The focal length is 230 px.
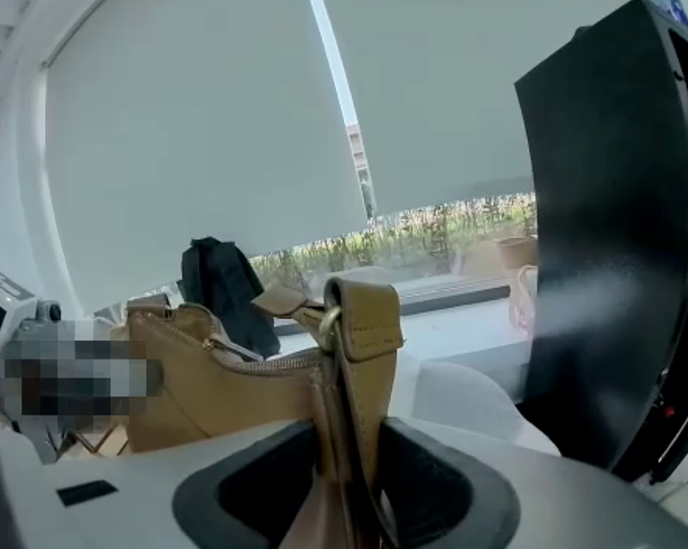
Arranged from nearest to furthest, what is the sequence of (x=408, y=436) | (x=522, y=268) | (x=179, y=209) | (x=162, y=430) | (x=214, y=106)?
(x=408, y=436) < (x=162, y=430) < (x=522, y=268) < (x=214, y=106) < (x=179, y=209)

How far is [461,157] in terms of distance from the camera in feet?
2.134

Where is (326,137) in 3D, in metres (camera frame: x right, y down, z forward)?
(-0.059, -0.445, 0.715)

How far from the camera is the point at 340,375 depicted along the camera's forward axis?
8.7 centimetres

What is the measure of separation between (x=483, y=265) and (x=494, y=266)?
51 millimetres

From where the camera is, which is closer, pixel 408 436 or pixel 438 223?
pixel 408 436

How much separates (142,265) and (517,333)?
1492mm

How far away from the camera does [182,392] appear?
14.6cm

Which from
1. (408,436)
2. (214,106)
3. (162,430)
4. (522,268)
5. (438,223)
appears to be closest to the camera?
(408,436)

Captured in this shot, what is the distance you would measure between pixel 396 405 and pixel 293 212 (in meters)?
0.669

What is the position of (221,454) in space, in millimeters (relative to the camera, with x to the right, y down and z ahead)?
(-41, 58, 59)

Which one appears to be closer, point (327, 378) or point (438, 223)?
point (327, 378)

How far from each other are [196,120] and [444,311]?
117.5 centimetres

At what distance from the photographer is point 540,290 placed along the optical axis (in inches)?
18.67

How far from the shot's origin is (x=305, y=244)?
2.767 ft

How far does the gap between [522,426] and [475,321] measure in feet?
1.361

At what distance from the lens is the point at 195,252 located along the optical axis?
0.770 meters

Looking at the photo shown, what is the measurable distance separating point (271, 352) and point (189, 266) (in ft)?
1.419

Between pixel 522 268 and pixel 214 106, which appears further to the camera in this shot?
pixel 214 106

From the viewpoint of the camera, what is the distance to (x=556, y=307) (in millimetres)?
419

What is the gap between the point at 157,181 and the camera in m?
0.780

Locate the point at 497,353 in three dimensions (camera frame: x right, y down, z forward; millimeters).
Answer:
(448, 224, 582)

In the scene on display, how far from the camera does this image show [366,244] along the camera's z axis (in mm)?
1027
